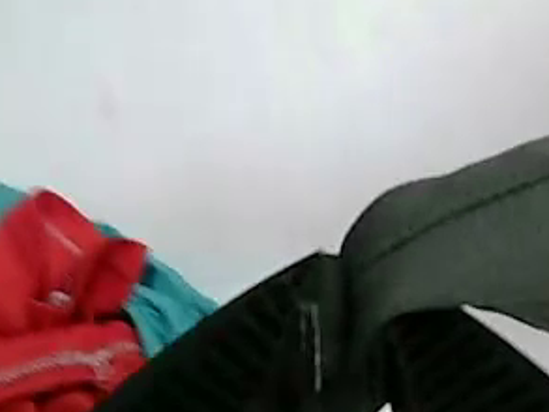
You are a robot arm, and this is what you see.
(1) What depth does the camera see the spot at pixel column 439, row 19 at (centimetres)?
Solution: approximately 38.3 centimetres
(2) is the spot at pixel column 446, row 377 nearer to camera compared to the spot at pixel column 355, row 143
(Y/N)
Solution: Y
(3) Does the spot at pixel column 291, row 229 or the spot at pixel column 362, row 321 sit farther from the camera?
Solution: the spot at pixel column 291, row 229
(4) Distance of the spot at pixel column 486, row 135 from the lens (centimetres)?
Solution: approximately 36.2 centimetres
